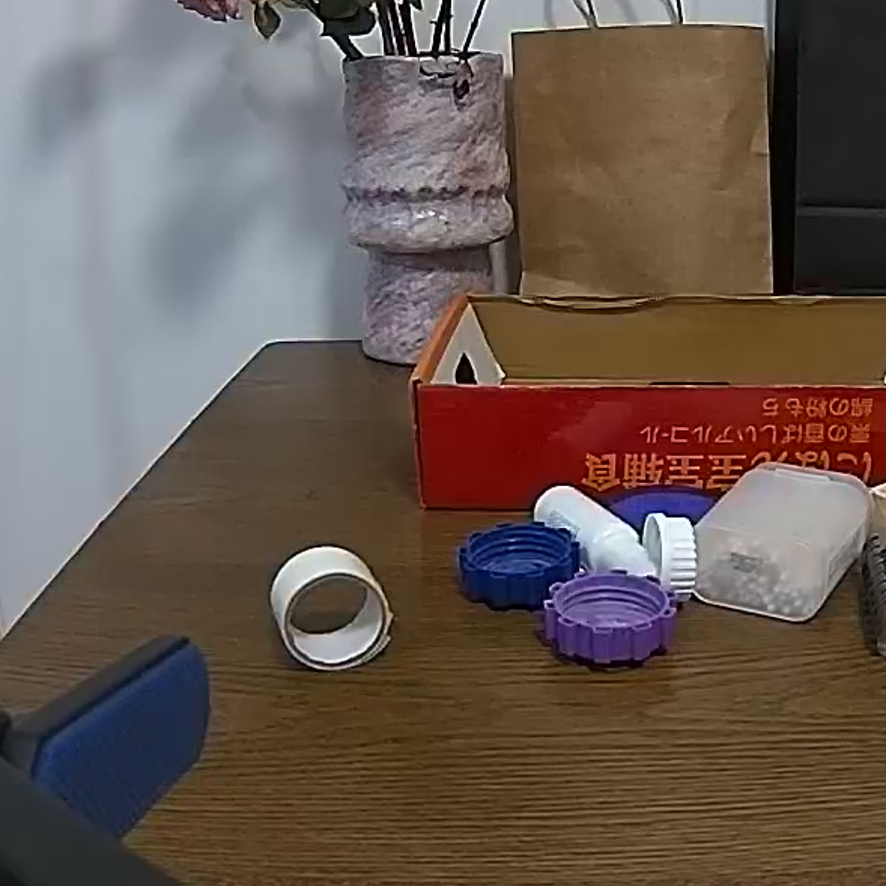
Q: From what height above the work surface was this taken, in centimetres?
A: 24 cm
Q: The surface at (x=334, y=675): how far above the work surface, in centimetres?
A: 0 cm
